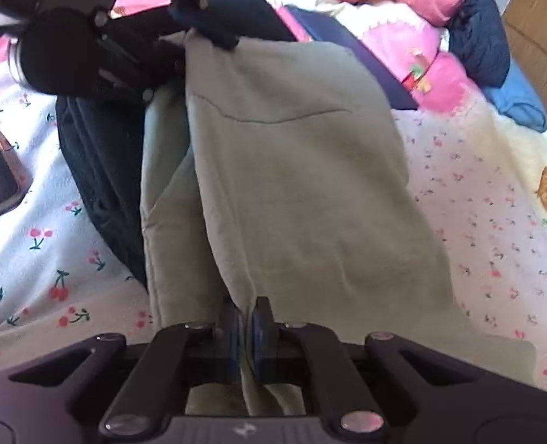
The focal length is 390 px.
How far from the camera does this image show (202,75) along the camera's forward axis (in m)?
0.180

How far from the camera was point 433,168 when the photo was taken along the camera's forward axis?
0.393 metres

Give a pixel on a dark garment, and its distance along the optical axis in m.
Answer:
(100,179), 0.189 m

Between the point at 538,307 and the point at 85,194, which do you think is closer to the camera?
the point at 85,194

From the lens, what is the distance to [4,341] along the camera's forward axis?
0.147m

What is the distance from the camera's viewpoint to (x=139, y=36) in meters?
0.163

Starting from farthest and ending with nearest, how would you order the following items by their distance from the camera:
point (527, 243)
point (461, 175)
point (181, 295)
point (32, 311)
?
point (461, 175) → point (527, 243) → point (32, 311) → point (181, 295)

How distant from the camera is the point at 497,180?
1.402 feet

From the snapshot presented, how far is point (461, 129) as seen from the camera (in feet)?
1.625

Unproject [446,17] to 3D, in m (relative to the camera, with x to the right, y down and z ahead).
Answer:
(0.389, -0.443, 0.740)

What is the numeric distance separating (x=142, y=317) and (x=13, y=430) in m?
0.131

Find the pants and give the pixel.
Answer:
[293,185]

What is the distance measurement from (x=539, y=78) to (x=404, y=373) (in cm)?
223.9

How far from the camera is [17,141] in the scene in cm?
21.3

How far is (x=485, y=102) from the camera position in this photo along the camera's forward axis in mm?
565

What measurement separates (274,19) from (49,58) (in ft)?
0.672

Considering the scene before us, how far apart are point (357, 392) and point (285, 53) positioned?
0.674 feet

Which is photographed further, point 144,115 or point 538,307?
point 538,307

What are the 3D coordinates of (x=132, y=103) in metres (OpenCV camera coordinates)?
(-0.070, -0.059, 0.185)
